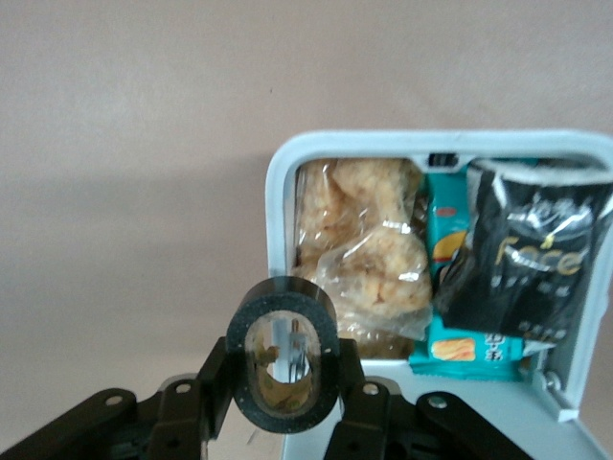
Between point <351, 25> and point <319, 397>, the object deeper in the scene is point <351, 25>.
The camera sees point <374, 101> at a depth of 0.26m.
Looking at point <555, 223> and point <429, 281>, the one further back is point <429, 281>.
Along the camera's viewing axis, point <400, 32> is 0.25m out.
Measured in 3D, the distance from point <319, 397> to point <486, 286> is 0.08m.
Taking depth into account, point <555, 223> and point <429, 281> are 0.06m apart.
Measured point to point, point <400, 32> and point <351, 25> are 0.03m apart.
